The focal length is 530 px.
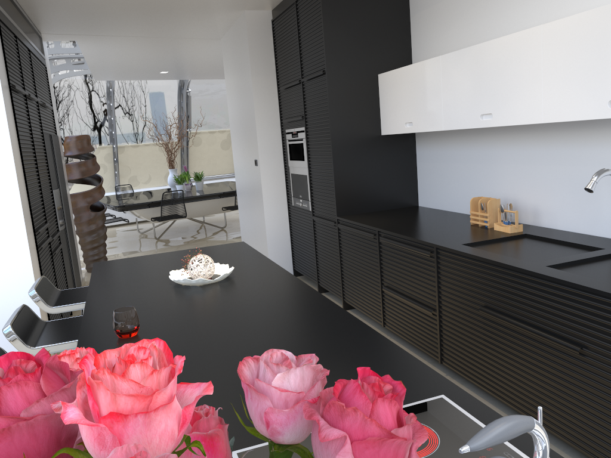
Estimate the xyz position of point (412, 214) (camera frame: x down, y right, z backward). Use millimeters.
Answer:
(-121, 885, -4375)

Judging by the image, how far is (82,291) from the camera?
319 centimetres

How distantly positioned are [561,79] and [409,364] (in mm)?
1933

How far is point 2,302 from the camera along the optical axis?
12.2 feet

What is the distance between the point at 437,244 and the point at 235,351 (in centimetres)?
175

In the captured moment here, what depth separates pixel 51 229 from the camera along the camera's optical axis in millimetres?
4789

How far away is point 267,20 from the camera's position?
18.3 ft

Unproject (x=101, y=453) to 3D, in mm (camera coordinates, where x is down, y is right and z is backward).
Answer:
(96, -87, -226)

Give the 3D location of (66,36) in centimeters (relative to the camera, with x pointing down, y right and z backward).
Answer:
(-218, -270, -598)

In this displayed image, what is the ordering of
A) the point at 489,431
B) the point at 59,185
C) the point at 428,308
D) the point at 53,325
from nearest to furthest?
the point at 489,431, the point at 53,325, the point at 428,308, the point at 59,185

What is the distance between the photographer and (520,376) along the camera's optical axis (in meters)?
2.62

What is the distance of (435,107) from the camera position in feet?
12.5

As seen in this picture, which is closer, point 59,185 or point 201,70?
point 59,185

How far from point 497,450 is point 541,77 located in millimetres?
2319

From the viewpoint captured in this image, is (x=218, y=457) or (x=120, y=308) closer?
(x=218, y=457)

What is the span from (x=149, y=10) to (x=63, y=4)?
79cm

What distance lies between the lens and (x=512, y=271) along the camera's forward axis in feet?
8.45

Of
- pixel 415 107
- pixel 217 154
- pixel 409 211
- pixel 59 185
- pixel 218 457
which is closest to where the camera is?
pixel 218 457

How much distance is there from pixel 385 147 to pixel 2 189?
9.83 ft

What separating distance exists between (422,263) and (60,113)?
31.5 ft

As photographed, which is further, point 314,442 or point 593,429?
point 593,429

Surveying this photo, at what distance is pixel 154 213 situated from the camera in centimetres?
889

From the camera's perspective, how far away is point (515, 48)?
3.00 metres
